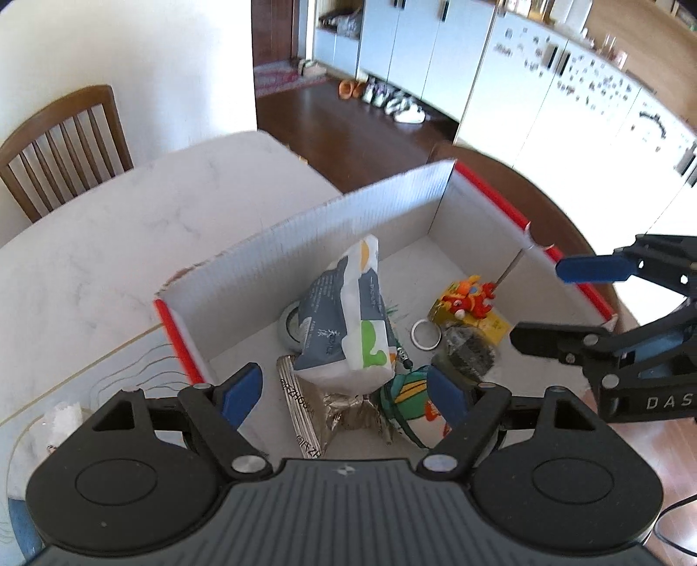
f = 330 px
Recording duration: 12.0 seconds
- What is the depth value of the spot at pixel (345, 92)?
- The picture puts the spot at pixel (345, 92) at a depth of 83.2 inches.
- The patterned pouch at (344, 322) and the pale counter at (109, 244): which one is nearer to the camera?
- Between the patterned pouch at (344, 322) and the pale counter at (109, 244), the one closer to the camera is the patterned pouch.
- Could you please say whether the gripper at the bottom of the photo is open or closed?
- It is open.
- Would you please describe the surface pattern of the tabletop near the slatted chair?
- The tabletop has a pale, marble-like pattern with faint veining.
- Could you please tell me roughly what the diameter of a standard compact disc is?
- About 12 centimetres.
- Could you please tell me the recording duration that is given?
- The recording duration is 12.0 seconds.
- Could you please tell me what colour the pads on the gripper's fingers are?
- The pads on the gripper's fingers are blue.
